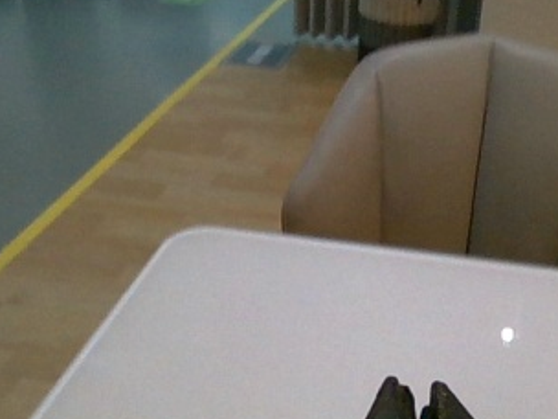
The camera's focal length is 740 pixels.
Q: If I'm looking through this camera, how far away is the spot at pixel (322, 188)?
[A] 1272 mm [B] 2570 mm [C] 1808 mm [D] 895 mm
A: D
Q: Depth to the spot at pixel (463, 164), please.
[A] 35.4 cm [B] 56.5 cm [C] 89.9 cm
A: C
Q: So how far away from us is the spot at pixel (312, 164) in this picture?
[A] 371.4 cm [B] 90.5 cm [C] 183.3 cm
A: B
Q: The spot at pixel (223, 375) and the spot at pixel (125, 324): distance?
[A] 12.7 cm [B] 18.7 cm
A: A
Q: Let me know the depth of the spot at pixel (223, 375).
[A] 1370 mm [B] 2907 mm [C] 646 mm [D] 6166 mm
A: C
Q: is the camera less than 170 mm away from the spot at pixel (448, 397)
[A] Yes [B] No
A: A
